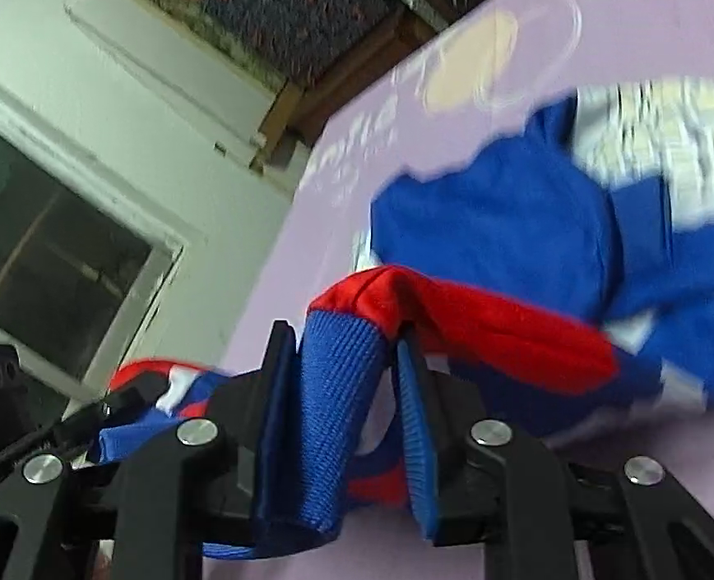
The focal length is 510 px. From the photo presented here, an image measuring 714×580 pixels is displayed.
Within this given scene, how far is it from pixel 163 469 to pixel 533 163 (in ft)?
0.988

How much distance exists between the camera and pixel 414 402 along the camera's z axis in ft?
0.293

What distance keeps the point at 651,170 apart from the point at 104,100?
151.0cm

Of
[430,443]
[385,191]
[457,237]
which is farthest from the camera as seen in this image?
[385,191]

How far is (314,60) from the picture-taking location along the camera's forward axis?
1.566 m

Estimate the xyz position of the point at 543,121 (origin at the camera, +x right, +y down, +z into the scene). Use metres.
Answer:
(0.141, -0.122, 0.346)

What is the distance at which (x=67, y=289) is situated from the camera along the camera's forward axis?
1314mm

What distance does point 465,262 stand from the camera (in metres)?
0.324

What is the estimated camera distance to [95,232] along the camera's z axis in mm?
1383

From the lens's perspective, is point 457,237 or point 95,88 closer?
point 457,237

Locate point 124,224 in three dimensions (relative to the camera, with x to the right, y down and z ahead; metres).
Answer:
(-0.717, -0.185, 1.437)

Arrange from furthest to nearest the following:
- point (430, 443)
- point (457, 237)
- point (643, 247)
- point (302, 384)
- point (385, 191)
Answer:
point (385, 191) > point (457, 237) > point (643, 247) > point (302, 384) > point (430, 443)

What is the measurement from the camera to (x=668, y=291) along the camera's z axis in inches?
8.73

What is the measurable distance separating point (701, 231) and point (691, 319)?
4.9cm

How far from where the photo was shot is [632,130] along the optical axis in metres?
0.298

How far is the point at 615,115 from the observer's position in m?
0.318

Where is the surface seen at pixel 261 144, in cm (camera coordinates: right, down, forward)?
(-31.3, -47.1, 157.6)

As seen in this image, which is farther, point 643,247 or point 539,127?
point 539,127

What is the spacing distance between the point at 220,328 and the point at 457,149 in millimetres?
1131

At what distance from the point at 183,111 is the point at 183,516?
162.3 cm

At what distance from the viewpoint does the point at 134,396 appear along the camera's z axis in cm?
27.2

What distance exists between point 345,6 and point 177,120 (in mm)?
639

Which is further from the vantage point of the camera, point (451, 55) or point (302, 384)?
point (451, 55)
